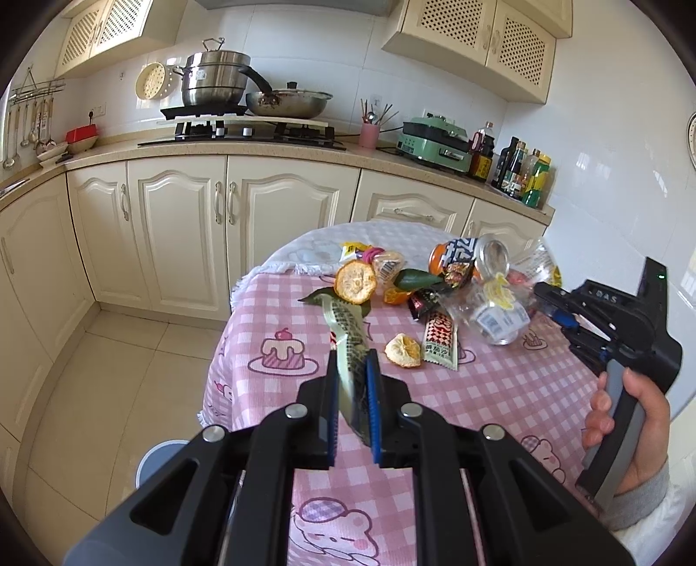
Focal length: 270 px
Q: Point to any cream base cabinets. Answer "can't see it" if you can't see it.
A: (183,227)
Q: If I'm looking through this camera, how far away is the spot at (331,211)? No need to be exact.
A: 809 mm
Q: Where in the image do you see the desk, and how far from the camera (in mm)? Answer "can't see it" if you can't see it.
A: (479,392), 210 mm
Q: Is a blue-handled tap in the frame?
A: No
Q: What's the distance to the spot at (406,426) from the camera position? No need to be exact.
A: 72 mm
